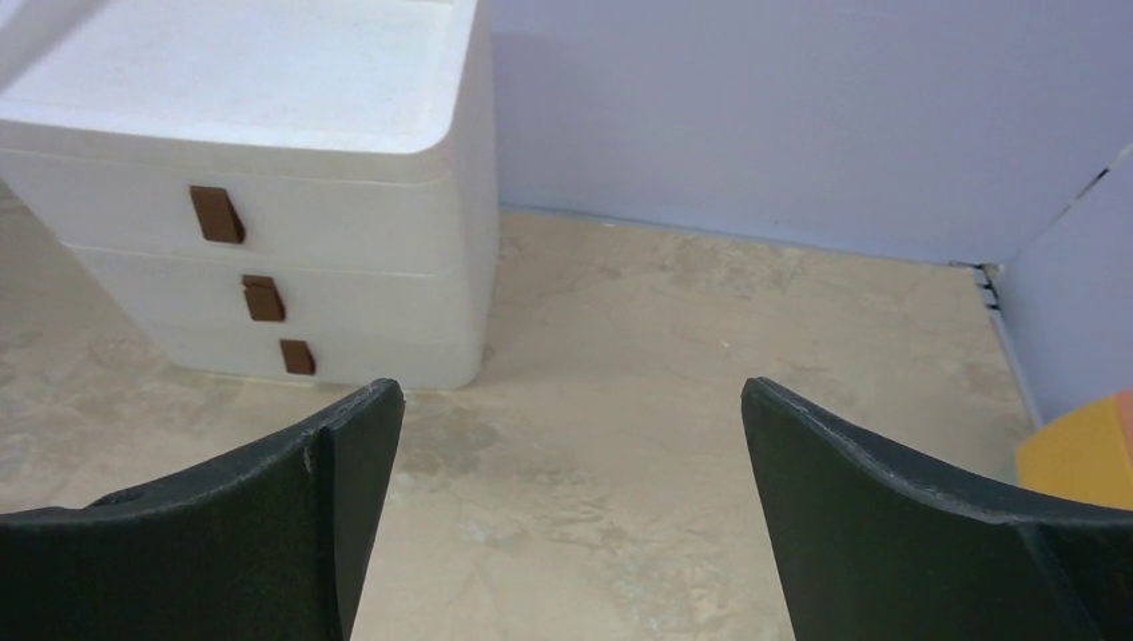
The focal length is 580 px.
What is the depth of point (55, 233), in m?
0.371
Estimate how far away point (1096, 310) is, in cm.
53.8
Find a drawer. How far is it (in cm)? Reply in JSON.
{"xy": [319, 223], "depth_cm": 35.0}
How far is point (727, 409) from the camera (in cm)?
51.3
